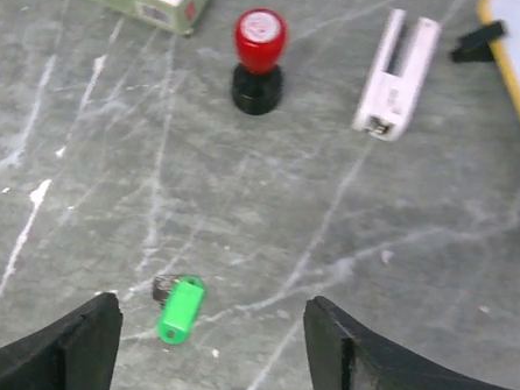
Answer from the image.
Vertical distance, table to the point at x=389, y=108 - 28mm
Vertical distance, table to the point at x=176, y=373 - 0mm
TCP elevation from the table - 173mm
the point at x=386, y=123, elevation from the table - 24mm
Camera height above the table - 322mm
